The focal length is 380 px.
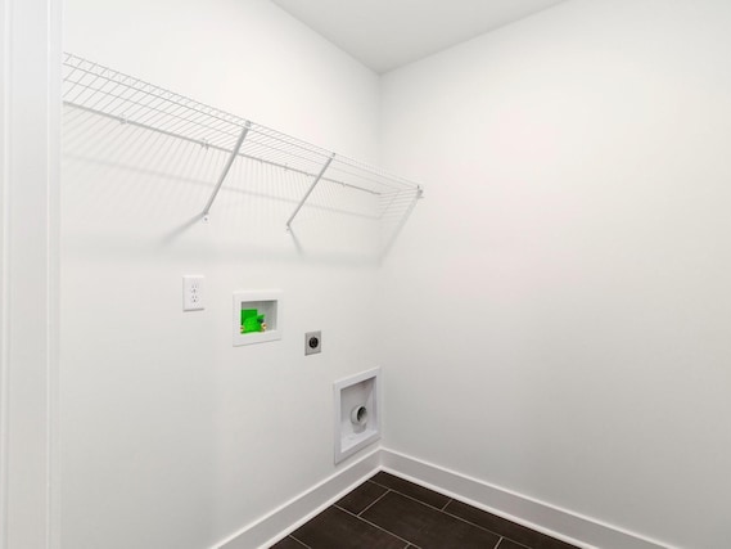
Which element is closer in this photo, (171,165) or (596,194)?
(171,165)

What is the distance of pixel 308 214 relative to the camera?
71.7 inches

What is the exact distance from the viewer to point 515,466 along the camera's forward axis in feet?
5.93

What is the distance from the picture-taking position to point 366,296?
220cm

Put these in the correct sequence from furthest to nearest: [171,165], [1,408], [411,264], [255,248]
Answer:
[411,264] → [255,248] → [171,165] → [1,408]

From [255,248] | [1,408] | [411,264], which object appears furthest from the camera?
[411,264]

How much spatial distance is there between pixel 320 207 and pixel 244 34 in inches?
30.7

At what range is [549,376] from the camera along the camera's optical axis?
172 cm

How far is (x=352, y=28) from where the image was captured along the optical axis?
1.85 metres

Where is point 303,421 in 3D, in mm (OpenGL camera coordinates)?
(-293, -694, -1801)

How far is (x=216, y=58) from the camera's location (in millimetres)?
1439

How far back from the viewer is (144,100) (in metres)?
1.24

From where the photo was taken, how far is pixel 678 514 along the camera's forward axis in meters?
1.46

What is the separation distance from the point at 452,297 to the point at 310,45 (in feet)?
4.70

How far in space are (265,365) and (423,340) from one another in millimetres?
885

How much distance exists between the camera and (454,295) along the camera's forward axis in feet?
6.51

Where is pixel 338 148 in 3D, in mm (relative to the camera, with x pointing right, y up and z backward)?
(-142, 656, -1986)

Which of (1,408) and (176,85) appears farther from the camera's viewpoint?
(176,85)

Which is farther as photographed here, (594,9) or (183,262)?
(594,9)

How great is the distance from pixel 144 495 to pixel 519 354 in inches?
62.5

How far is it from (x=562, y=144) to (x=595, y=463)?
1.36 meters

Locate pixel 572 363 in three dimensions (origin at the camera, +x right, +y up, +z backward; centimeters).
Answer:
(89, -38, -166)

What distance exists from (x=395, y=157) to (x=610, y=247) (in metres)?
1.19
